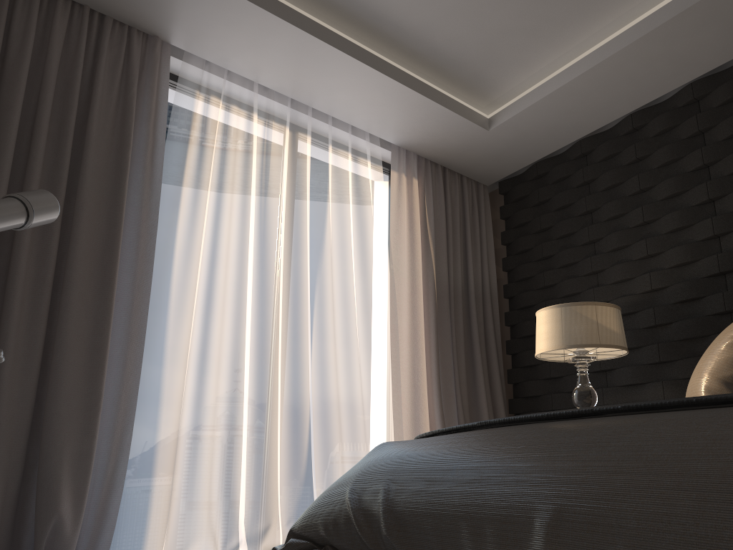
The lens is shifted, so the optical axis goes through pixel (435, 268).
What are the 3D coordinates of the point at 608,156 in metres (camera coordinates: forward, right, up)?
(3.90, 1.07, 0.69)

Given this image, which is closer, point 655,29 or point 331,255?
point 655,29

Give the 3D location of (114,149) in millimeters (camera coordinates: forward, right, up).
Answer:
(2792, -1422, 529)

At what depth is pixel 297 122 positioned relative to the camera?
143 inches

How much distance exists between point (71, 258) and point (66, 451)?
0.75 meters

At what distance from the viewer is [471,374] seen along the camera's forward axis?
13.7ft

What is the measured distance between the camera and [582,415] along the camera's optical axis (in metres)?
1.36

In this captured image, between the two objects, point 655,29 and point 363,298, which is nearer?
point 655,29

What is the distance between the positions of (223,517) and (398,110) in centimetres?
237

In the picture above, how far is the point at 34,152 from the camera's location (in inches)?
98.8

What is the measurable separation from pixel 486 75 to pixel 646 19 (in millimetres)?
966

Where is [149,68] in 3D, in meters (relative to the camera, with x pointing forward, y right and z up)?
(3.00, -1.36, 0.96)

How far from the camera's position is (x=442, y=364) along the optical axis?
157 inches

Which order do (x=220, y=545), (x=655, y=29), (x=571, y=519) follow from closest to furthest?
1. (x=571, y=519)
2. (x=220, y=545)
3. (x=655, y=29)

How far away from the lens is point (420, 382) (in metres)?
3.79

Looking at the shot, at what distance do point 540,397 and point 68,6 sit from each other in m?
3.29

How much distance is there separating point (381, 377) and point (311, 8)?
203 centimetres

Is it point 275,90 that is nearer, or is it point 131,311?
point 131,311

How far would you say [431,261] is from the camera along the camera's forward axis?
4086 millimetres

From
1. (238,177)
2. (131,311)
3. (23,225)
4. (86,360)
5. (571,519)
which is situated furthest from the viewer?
(238,177)

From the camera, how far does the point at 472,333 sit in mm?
4225

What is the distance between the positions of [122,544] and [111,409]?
1.83 ft

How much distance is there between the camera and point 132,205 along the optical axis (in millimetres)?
2789
